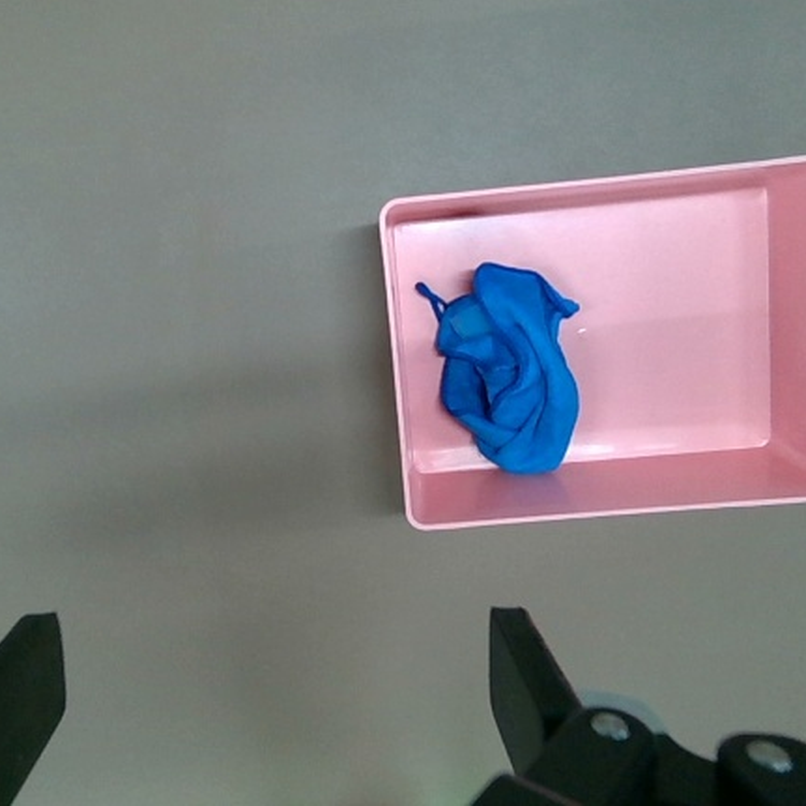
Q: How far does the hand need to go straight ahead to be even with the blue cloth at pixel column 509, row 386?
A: 41.5 cm
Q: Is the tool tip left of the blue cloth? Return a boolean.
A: true
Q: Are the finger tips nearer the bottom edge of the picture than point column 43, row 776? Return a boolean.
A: false
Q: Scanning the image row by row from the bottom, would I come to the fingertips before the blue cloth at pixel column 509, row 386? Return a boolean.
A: true
